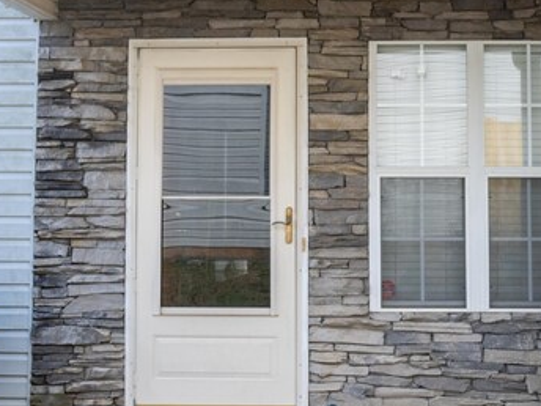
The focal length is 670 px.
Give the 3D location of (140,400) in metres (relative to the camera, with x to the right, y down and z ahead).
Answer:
(-0.75, 1.14, 3.85)

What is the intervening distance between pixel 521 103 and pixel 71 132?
8.45 feet

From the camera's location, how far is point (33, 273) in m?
3.94

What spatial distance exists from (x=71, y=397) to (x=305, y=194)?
5.87 ft

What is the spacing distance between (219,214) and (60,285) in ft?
3.30

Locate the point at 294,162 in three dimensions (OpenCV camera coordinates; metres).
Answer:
(0.14, -0.23, 3.85)

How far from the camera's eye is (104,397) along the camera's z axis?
12.6 ft

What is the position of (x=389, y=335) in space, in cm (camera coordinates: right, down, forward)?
(67, 75, 373)

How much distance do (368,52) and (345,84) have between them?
0.22m

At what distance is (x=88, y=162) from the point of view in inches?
155

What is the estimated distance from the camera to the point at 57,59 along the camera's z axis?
4.00 meters

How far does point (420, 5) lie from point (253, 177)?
135 cm

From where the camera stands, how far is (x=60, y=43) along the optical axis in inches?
157

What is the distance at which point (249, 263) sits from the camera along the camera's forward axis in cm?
386

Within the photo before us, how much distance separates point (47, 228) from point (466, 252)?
240 cm

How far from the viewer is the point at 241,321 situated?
3.84 meters

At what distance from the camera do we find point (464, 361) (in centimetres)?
369

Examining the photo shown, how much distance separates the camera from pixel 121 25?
3971 mm
